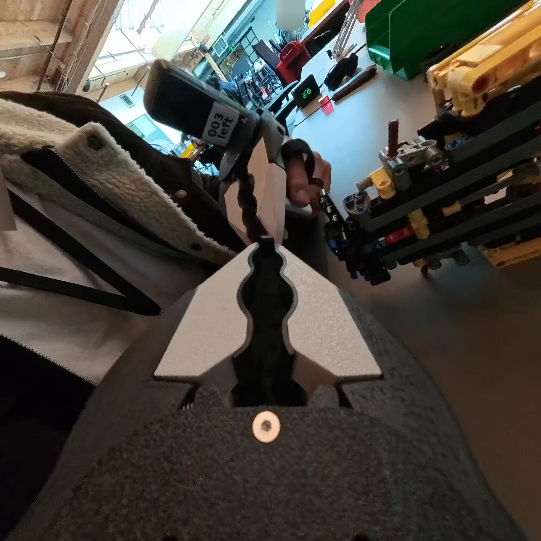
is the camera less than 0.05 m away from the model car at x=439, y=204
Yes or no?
no

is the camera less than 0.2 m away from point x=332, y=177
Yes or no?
no

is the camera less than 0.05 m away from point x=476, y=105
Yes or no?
no

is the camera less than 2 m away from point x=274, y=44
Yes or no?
no

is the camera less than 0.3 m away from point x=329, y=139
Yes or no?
no

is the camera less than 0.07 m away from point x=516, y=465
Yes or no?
no

